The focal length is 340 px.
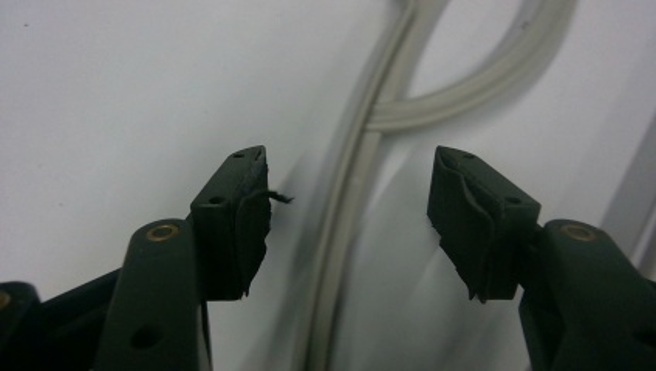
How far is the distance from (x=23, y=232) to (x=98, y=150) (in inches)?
1.54

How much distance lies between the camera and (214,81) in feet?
0.421

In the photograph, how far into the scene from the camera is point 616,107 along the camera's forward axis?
0.112m

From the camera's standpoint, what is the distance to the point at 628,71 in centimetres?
11.4

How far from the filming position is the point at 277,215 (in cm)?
11.5

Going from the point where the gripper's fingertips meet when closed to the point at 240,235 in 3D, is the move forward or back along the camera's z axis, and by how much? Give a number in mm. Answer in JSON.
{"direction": "back", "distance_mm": 35}

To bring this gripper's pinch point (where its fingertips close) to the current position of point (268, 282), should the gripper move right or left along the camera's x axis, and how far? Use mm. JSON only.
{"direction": "left", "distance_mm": 30}

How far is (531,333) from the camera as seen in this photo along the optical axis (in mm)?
69

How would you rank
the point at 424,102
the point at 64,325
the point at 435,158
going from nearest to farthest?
1. the point at 64,325
2. the point at 435,158
3. the point at 424,102

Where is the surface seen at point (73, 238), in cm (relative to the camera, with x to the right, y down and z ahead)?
(-9.2, 1.9, 12.0)

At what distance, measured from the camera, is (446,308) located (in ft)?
0.341

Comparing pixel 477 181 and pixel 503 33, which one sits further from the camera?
pixel 503 33

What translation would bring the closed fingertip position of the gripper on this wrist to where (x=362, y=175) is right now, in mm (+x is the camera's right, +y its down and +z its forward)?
(2, -5, 4)

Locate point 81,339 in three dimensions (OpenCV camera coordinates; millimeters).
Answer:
(-47, 29, 64)

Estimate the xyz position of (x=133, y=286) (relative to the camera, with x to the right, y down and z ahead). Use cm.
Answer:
(-3.3, 1.7, 5.6)

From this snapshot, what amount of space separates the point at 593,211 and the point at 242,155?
0.111 metres

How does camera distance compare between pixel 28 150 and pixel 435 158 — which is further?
pixel 28 150

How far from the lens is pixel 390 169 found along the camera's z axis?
115mm

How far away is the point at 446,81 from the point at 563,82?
0.040 m

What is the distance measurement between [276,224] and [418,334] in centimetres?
5.7

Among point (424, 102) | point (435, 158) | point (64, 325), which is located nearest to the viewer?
point (64, 325)

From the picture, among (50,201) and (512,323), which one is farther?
(50,201)

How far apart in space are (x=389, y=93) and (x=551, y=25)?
64mm

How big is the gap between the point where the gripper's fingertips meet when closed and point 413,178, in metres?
0.020

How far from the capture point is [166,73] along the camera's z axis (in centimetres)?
13.1

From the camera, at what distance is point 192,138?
4.88 inches

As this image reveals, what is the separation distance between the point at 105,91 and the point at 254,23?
65 mm
